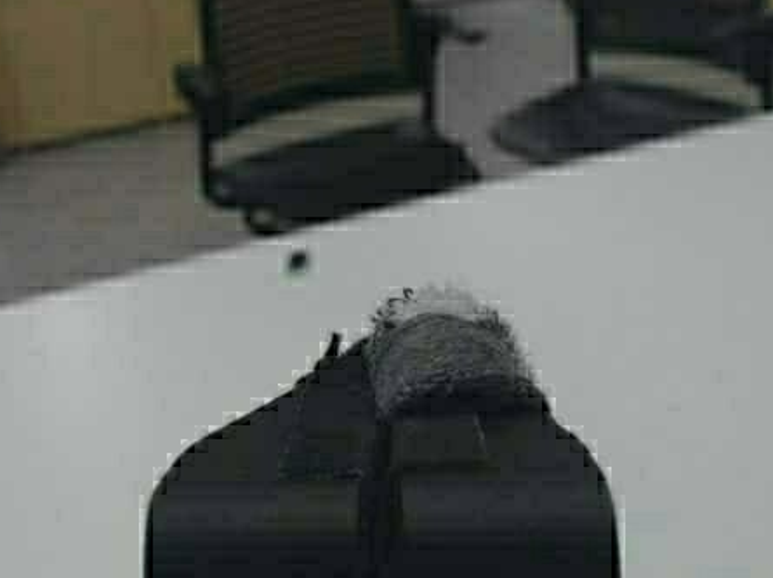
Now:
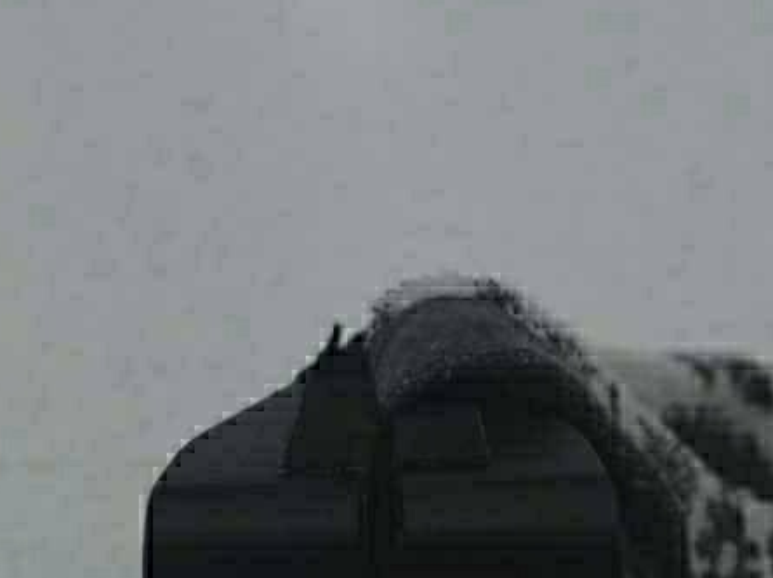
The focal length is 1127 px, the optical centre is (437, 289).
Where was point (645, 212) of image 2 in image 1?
out of view
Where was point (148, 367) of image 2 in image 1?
out of view
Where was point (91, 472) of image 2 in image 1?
out of view
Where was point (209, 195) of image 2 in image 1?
out of view
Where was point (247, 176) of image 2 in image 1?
out of view
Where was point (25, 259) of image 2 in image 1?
out of view
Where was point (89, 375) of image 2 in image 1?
out of view
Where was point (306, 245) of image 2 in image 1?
out of view
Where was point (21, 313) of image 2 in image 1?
out of view
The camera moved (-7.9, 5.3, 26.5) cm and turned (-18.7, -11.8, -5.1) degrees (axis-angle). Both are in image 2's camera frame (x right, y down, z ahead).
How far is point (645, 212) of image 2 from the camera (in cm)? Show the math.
Match in image 1: out of view, so can't triangulate
Depth by eye ≈ 36.4 cm
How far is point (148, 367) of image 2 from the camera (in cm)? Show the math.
Match in image 1: out of view, so can't triangulate
Depth by eye ≈ 34.1 cm
